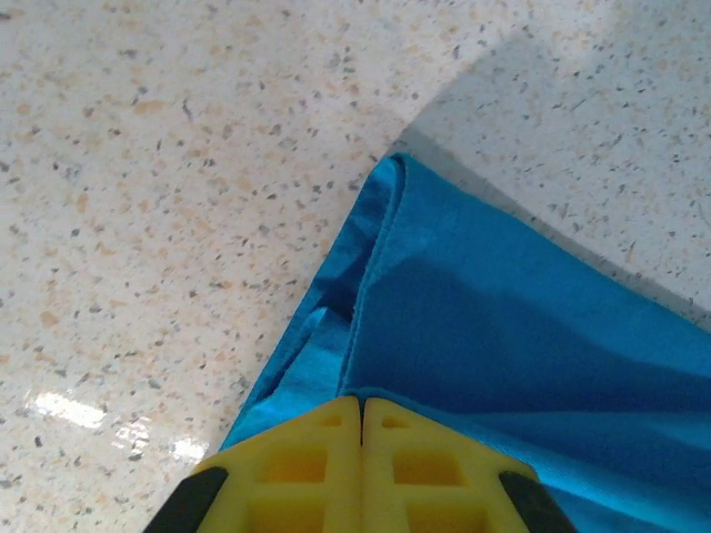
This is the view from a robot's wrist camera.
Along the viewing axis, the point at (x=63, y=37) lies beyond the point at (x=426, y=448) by 4.6 cm.
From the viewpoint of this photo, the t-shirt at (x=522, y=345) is 15.9 cm away.
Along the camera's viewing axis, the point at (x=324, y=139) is 13.9 cm out.
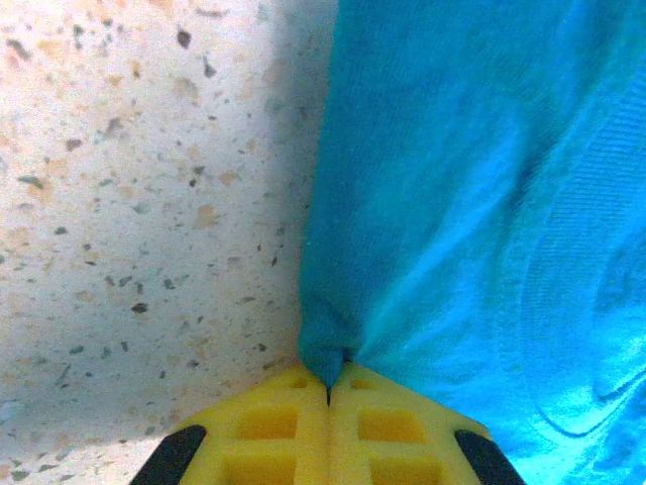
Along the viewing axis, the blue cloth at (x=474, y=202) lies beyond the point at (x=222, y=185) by 2.3 cm.
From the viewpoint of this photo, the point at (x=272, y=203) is 7.3 cm away.
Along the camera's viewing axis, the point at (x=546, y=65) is 8.5 cm out.
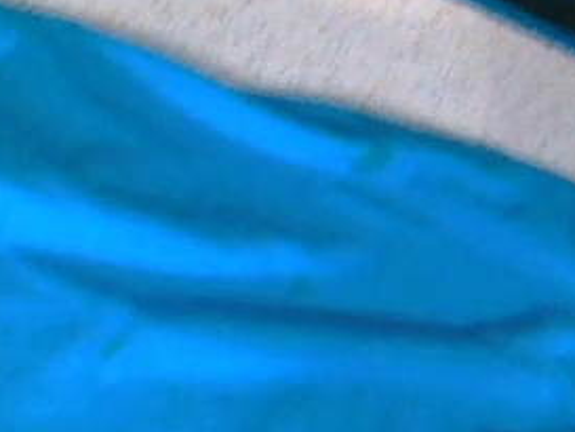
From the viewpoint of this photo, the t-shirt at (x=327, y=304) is 36.7 cm away.
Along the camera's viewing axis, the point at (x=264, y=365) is 34.5 cm out.
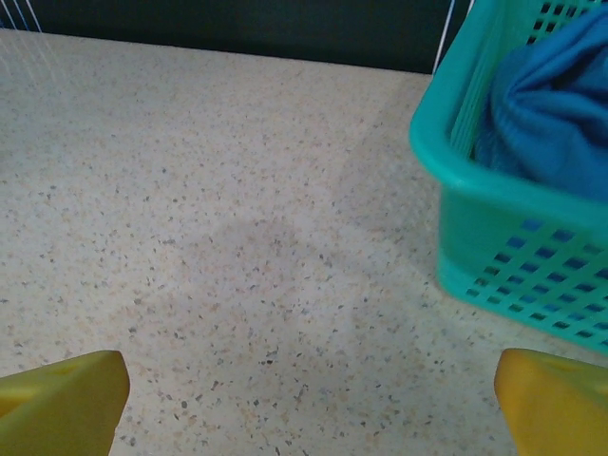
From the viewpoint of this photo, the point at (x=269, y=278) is 21.7 cm away.
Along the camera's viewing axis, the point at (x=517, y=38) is 29.9 cm out.
